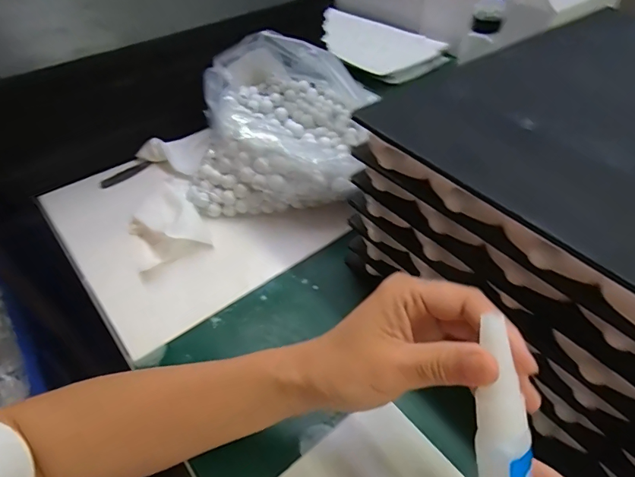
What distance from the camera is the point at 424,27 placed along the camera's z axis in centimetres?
84.3

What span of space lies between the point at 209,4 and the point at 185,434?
3.159 ft

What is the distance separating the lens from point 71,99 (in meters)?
0.490

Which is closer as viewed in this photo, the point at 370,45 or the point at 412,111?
the point at 412,111

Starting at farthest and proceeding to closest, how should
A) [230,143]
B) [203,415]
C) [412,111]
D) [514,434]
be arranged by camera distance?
[230,143]
[412,111]
[203,415]
[514,434]

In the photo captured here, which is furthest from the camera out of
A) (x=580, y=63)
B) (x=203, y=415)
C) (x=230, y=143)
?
(x=230, y=143)

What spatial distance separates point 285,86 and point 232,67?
0.244 ft

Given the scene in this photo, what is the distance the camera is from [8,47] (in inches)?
20.74

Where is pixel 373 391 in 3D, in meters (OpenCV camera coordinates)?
(0.029, 0.079, 0.224)

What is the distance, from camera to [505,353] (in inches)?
7.90

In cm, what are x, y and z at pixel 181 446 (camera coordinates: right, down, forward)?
(-9.0, 13.8, 28.7)

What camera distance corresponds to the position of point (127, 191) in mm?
539

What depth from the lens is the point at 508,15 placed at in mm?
648

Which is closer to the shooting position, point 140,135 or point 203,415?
point 203,415

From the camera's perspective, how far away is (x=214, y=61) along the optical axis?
1.793 feet

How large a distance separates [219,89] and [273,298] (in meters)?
0.270

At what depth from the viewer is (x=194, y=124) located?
1.990ft

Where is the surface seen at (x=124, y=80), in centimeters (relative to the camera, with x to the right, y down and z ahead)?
(-22.2, -18.2, 49.8)

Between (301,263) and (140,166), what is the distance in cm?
26.4

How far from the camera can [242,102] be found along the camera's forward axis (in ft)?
1.822

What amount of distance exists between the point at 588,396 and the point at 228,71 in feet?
1.710

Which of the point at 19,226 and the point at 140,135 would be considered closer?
the point at 140,135

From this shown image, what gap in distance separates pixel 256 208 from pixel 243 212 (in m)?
0.015
